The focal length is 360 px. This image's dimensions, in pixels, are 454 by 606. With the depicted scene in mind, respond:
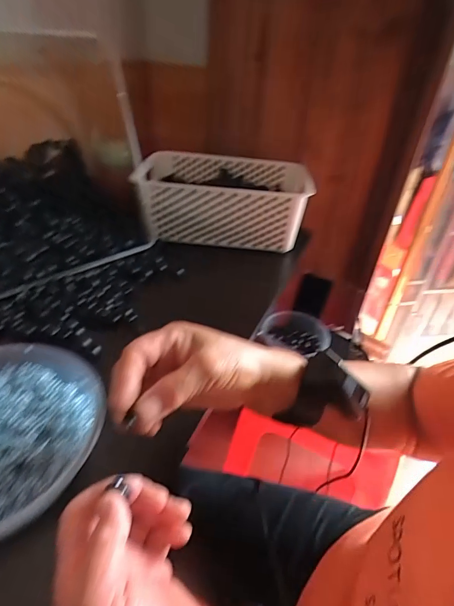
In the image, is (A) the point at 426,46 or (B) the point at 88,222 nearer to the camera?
(B) the point at 88,222

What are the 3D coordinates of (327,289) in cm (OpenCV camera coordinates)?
(25.9, -3.4, 92.3)

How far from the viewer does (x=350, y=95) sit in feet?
3.26

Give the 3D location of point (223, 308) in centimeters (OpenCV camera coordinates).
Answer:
(-0.7, 1.0, 70.6)

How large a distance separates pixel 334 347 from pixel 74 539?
73.6 centimetres

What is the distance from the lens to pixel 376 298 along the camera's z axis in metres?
0.83

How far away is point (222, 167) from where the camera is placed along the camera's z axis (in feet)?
2.44

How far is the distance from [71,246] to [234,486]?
0.42 meters

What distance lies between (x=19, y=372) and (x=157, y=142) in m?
0.69

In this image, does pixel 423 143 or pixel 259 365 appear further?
pixel 423 143

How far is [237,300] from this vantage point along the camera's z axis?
697mm

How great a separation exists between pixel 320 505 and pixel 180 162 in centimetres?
65.4

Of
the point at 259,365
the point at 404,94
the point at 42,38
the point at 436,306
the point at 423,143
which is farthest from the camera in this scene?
the point at 436,306

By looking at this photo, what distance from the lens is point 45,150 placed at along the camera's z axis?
1.932 ft

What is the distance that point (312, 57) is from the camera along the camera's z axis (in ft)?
2.40

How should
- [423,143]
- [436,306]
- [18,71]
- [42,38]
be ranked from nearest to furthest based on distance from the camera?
[42,38] → [18,71] → [423,143] → [436,306]

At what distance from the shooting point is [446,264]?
825 mm

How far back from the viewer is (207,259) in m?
0.65

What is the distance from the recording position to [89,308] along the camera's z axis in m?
0.48

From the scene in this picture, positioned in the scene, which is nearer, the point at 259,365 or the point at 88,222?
the point at 259,365

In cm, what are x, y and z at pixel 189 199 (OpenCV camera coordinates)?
(-6.2, -17.2, 59.4)

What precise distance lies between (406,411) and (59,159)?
617mm

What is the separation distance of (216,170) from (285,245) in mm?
237
